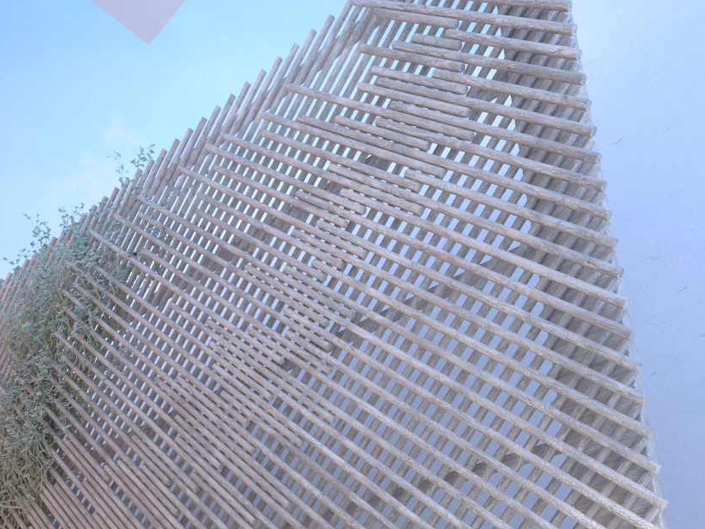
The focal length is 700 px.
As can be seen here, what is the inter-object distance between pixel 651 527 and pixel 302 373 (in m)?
3.21

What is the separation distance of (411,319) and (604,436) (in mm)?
2298

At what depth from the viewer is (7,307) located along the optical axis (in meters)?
5.24

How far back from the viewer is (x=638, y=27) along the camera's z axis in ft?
13.8

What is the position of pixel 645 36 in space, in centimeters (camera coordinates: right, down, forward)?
(142, -101, 417)

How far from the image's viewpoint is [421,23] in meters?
3.61

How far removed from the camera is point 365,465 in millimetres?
2712

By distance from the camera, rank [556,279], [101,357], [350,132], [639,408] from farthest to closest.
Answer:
[101,357] → [350,132] → [556,279] → [639,408]

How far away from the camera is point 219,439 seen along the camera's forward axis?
3234mm

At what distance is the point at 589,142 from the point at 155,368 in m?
2.23

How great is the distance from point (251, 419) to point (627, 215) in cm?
204

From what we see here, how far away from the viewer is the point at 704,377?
3.08 m

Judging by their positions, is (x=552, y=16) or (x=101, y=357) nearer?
(x=552, y=16)

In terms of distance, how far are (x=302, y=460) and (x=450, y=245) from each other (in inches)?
40.0

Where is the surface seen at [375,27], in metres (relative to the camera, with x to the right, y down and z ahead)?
(0.10, -1.00, 3.93)

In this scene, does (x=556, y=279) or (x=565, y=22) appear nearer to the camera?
(x=556, y=279)

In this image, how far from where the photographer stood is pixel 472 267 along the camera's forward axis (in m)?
2.79

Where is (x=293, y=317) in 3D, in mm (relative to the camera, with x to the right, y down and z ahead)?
(-261, 219, 3265)

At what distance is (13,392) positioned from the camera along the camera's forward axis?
177 inches

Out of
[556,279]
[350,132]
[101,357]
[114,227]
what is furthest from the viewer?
[114,227]

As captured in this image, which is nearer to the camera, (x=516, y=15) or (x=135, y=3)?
(x=516, y=15)

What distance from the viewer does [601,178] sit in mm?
2870

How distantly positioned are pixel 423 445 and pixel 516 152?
2.31 m
